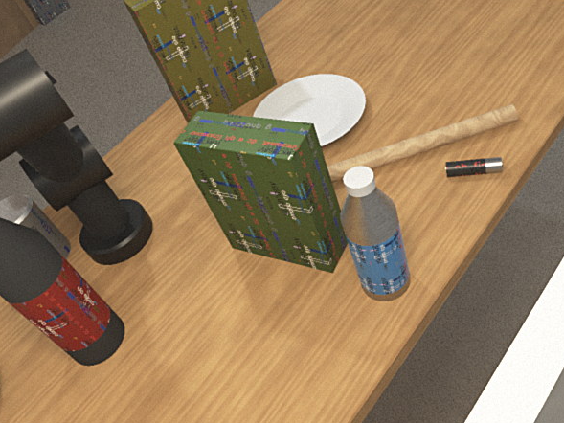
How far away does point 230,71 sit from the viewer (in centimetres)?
96.4

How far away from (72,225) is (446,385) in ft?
3.318

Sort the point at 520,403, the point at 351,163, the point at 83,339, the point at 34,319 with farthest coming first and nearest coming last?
the point at 351,163 → the point at 83,339 → the point at 34,319 → the point at 520,403

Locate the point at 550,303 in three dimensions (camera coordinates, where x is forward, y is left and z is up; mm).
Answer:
(237, -111, -38)

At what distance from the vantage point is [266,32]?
1160mm

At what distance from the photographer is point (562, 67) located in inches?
33.47

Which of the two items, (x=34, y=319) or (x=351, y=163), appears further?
(x=351, y=163)

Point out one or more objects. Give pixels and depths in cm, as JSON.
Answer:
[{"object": "box", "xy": [203, 44], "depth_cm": 91.3}, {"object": "hammer", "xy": [426, 142], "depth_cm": 79.7}, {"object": "bottle", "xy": [374, 236], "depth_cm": 58.5}, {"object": "plate", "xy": [317, 104], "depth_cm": 95.0}]

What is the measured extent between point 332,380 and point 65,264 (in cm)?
32.9

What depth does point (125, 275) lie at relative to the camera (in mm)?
821

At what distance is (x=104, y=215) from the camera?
801mm

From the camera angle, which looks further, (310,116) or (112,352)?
(310,116)

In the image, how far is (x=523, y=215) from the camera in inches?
67.79

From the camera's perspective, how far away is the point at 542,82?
2.758ft

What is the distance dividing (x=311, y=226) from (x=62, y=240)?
42.4 centimetres

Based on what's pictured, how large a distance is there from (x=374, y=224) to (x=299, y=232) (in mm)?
126

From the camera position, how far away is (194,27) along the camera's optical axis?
890 millimetres

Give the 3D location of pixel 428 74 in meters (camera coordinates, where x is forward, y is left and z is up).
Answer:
(0.928, -0.237, 0.223)
